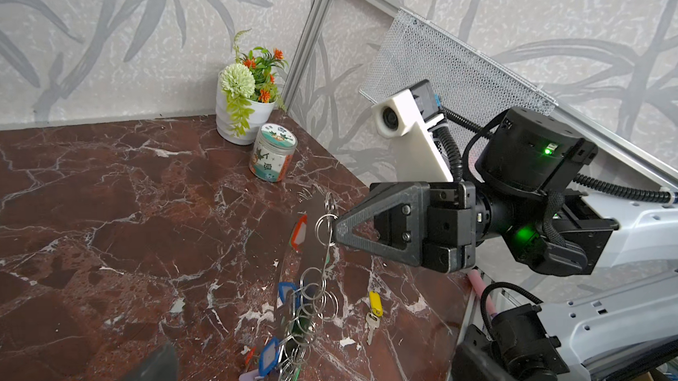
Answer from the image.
> If you nudge a selection box from the grey leaf-patterned wallpaper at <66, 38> to the yellow tag at <376, 303> on this image using arrow keys, do you press right or left?
Right.
> Using screen coordinates where y increases downward, is the dy needed to move a cursor from the grey leaf-patterned wallpaper to the yellow tag at <376, 303> negative or positive?
Positive.
> To drop the grey leaf-patterned wallpaper out of the shot soonest, which way should the camera pan, right or left?
Right.
> If your eyes travel down the frame, which of the grey leaf-patterned wallpaper or the yellow tag at <376, 303> is the final one they meet?
The yellow tag.
